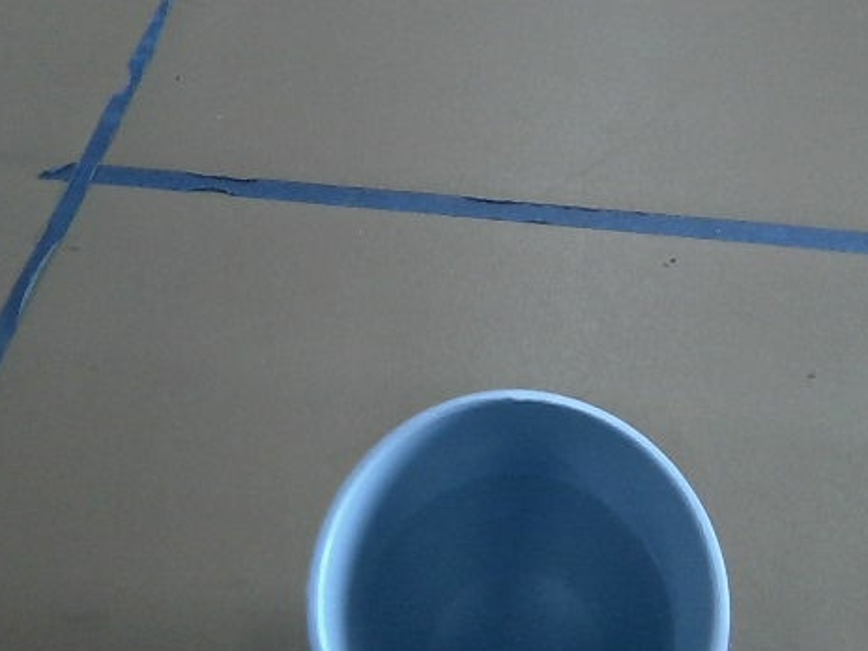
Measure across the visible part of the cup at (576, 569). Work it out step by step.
Physical size ≈ 7.6 cm
Edges: (313, 569), (724, 569)
Size in the image = 724 - 313 = 411 px
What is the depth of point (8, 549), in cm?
27.3
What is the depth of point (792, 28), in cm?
39.3
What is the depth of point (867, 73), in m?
0.376
